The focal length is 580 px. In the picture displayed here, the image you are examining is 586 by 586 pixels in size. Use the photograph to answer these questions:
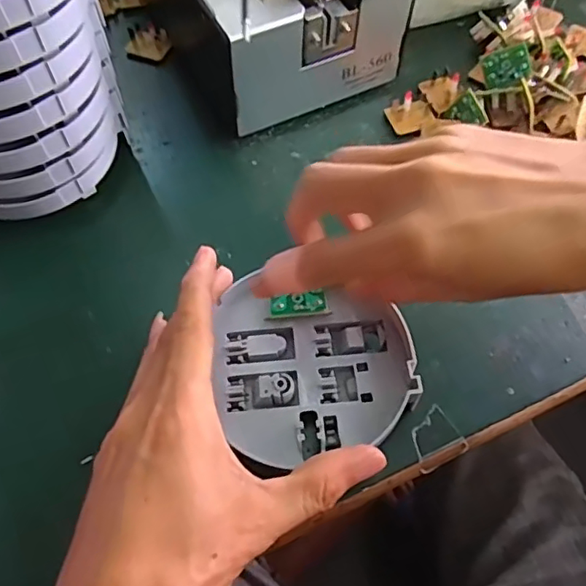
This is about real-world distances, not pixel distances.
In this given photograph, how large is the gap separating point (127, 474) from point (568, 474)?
464 mm

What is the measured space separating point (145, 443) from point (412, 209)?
0.438 feet

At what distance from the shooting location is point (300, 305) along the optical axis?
0.979 ft

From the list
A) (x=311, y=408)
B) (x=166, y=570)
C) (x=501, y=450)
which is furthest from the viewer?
(x=501, y=450)

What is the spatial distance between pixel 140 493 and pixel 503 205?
0.168 metres

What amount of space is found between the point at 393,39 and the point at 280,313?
0.201 m

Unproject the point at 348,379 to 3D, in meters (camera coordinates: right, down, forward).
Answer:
(0.027, 0.043, 0.283)

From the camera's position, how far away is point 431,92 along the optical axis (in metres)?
0.397

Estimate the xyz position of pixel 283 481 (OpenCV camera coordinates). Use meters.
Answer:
(-0.004, 0.075, 0.230)

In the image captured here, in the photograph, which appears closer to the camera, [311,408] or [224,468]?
[224,468]

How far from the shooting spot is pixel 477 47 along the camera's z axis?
1.388 ft

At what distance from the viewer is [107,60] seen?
327 mm

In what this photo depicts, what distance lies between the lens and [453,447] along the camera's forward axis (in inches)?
11.09

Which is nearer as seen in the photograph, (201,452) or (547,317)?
(201,452)

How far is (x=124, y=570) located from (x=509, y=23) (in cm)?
42.8

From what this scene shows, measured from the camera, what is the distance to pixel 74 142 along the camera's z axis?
0.310m

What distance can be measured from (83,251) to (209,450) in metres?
0.189

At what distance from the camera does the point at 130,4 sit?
0.441 metres

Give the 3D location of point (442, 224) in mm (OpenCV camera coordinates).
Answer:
(55, -25, 211)

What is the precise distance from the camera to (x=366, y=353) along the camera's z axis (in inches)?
11.32

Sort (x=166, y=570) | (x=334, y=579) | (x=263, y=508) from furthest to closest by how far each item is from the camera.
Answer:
(x=334, y=579) → (x=263, y=508) → (x=166, y=570)

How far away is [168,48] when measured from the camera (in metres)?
0.416

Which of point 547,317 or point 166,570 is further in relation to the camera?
point 547,317
